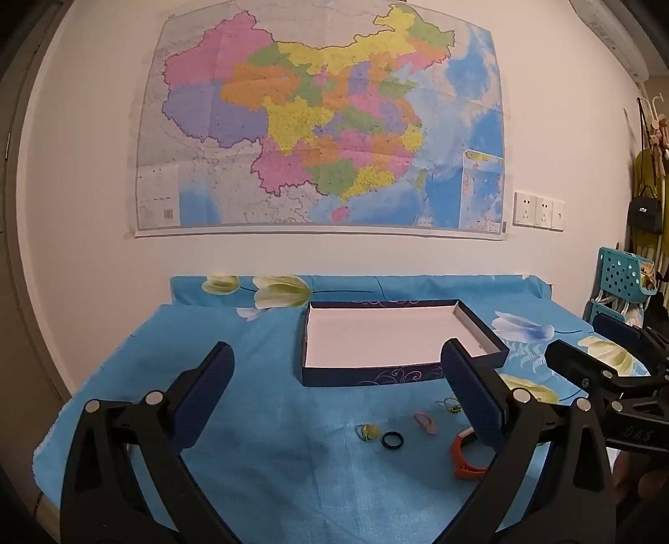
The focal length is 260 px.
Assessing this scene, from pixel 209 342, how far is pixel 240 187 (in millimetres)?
312

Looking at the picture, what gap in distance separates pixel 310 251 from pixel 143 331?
14.68 inches

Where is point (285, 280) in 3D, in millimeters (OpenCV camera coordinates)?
(-108, 23, 534)

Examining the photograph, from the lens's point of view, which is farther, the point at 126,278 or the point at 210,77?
the point at 126,278

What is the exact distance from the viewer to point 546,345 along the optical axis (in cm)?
34.0

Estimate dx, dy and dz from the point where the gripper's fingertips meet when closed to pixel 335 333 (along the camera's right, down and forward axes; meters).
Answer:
(-0.002, 0.069, 0.281)

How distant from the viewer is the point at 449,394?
274 mm

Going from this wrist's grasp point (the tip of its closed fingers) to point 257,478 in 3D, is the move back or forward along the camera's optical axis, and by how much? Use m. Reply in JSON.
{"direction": "forward", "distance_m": 0.033}

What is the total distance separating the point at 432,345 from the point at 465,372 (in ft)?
1.07

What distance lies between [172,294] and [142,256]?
135 mm

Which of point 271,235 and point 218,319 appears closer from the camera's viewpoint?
point 218,319

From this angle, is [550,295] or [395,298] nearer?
[395,298]

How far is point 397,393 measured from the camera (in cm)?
28.2

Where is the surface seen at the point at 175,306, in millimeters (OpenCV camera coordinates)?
(-334, 76, 454)

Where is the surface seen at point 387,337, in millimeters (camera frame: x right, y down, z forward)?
(83, 110, 402)

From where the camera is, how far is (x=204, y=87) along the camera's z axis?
407 millimetres

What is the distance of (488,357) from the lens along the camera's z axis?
299mm

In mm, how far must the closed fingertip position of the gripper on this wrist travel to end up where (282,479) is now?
161

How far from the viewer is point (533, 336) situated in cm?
37.3

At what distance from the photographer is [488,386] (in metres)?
0.07

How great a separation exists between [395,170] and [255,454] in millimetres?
529

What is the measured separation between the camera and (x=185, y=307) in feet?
1.50

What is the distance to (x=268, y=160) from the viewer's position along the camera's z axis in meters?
0.47

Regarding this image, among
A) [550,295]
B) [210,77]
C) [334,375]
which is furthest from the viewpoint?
[550,295]

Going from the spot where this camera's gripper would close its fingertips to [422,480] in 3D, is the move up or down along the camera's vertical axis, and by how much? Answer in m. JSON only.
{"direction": "down", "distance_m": 0.156}

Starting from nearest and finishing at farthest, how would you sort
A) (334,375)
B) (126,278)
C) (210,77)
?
(334,375) → (210,77) → (126,278)

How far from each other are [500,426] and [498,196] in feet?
2.08
